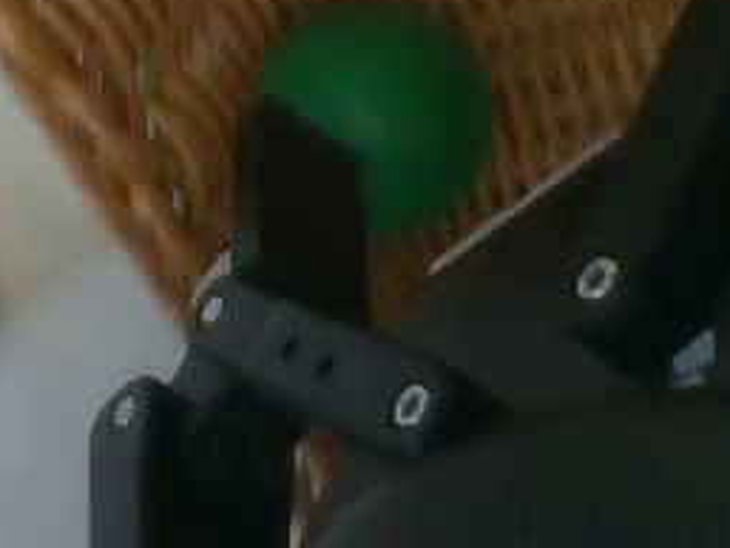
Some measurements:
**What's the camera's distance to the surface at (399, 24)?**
About 29.4 cm from the camera.

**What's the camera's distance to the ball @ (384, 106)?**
About 28.8 cm from the camera.

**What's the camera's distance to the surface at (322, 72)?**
About 28.9 cm from the camera.

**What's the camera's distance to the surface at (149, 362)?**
About 41.3 cm from the camera.

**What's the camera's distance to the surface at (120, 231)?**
About 29.8 cm from the camera.

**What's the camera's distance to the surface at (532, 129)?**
About 34.0 cm from the camera.

